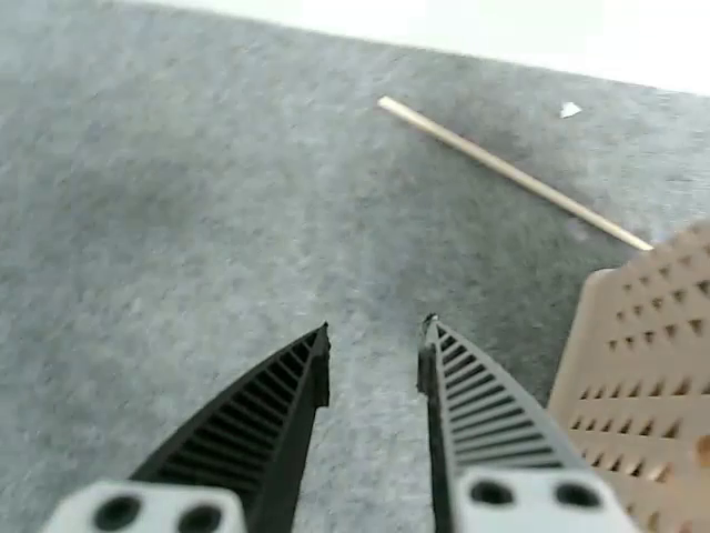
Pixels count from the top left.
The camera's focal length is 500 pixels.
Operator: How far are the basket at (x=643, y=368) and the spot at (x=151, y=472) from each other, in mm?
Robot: 198 mm
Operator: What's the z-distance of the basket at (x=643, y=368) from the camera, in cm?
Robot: 20.8 cm
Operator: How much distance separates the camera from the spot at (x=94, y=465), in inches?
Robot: 10.5 in
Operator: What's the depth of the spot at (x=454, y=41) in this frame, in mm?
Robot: 340 mm
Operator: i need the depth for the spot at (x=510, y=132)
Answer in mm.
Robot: 328 mm
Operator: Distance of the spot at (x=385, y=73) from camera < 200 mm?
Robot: no
